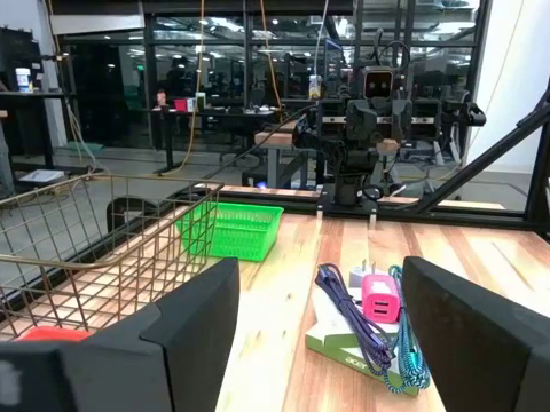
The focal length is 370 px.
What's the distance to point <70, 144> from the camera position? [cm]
428.7 cm
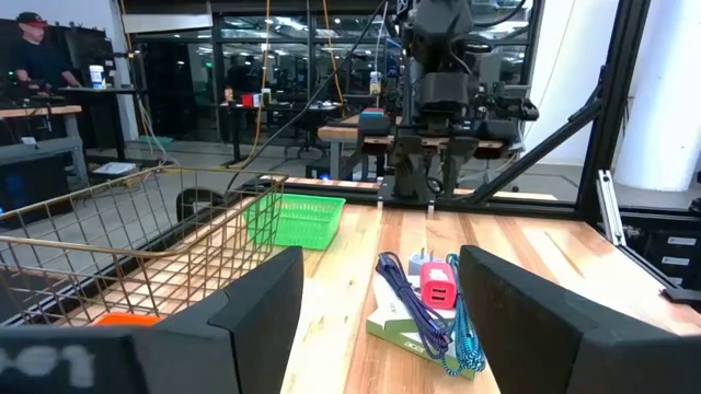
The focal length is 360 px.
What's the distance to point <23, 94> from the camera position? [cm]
304.1 cm
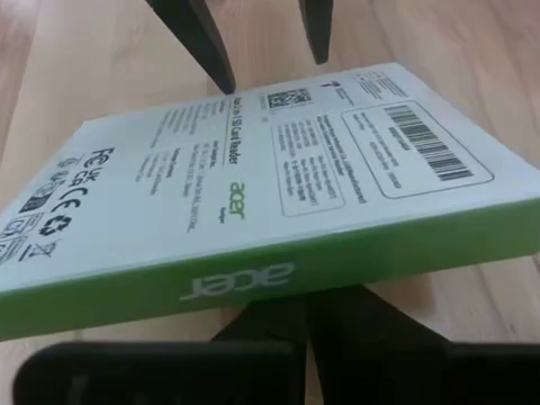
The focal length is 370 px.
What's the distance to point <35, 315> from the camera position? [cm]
6.9 cm
